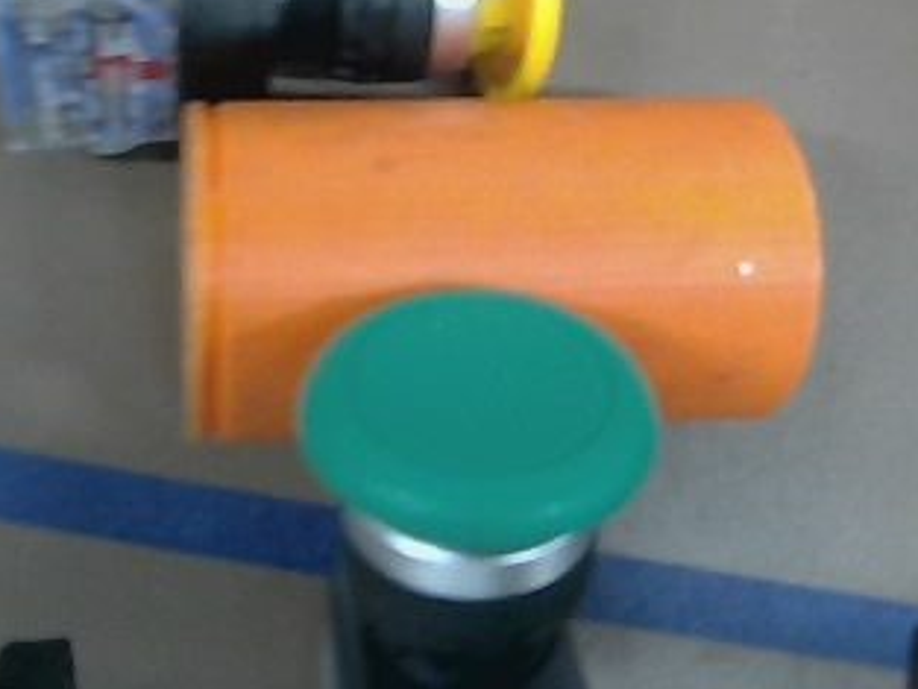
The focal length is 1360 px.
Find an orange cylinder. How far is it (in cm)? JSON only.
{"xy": [649, 215], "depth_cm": 17.7}
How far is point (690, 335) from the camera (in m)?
0.18
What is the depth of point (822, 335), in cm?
21.9
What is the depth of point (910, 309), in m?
0.22
